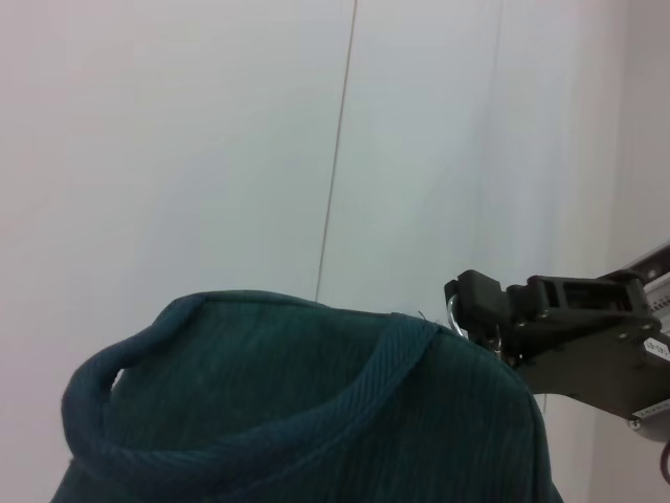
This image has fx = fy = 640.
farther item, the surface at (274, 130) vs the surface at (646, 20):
The surface at (646, 20)
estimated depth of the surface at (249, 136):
0.609m
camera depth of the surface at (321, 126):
0.693m
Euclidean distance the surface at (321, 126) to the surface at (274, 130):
0.075m
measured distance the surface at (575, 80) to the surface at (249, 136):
0.950m
